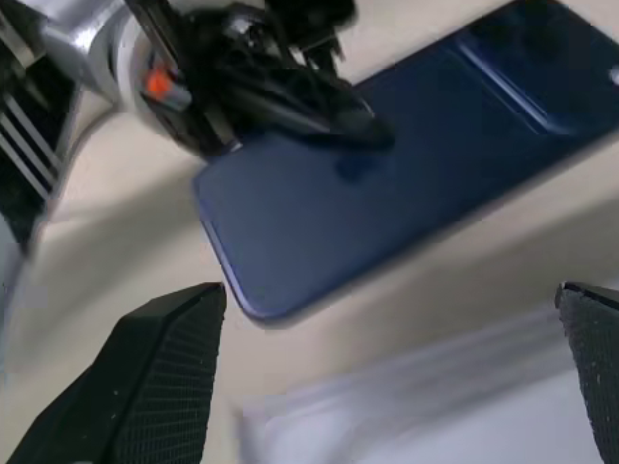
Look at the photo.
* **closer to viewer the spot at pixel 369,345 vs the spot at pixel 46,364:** spot at pixel 369,345
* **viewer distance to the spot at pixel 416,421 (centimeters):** 20
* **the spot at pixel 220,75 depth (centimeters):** 21
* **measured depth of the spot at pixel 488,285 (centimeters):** 23
